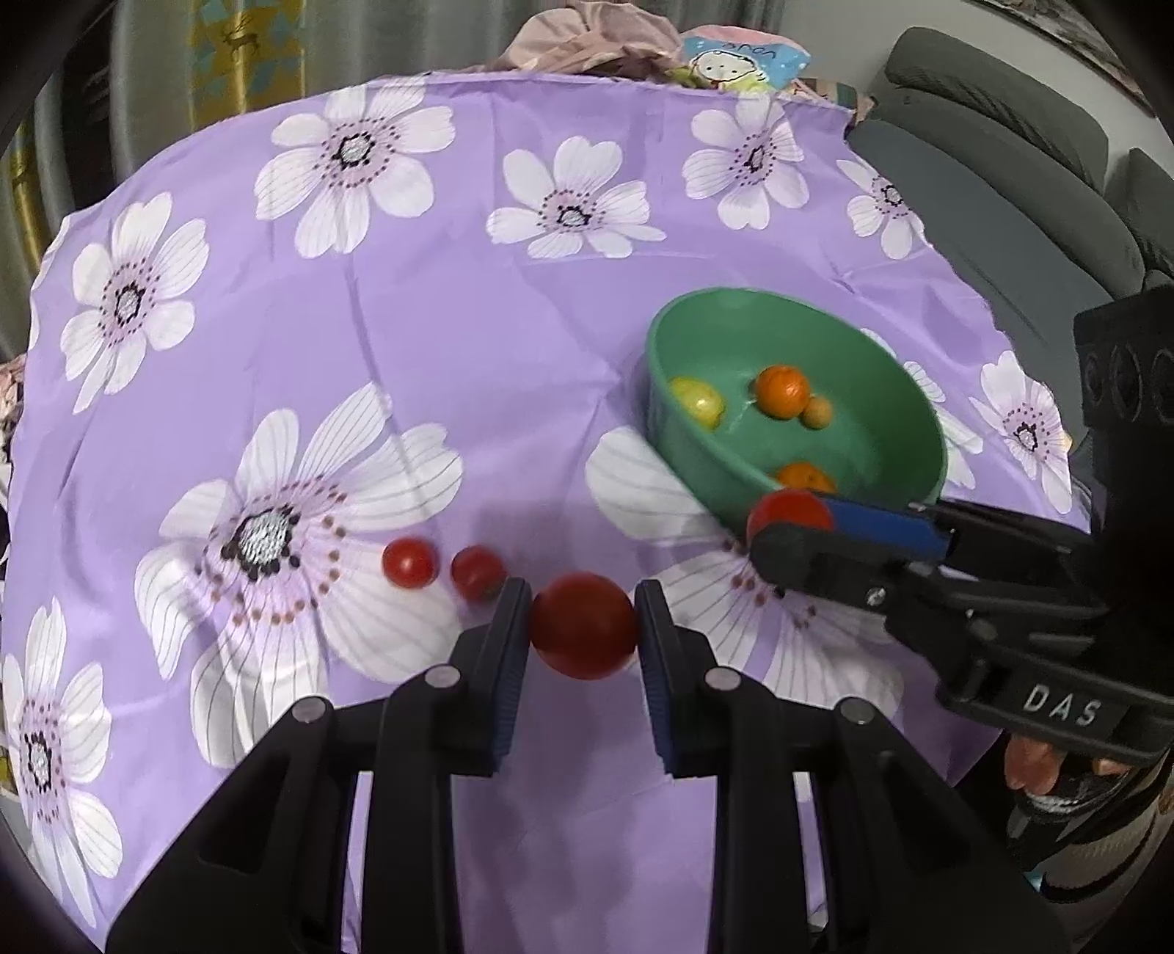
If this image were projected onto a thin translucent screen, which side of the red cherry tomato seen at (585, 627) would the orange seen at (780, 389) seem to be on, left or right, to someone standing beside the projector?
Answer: Right
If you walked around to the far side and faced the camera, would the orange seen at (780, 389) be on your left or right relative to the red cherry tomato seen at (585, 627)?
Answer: Left
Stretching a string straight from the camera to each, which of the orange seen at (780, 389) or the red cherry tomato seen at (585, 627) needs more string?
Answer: The orange
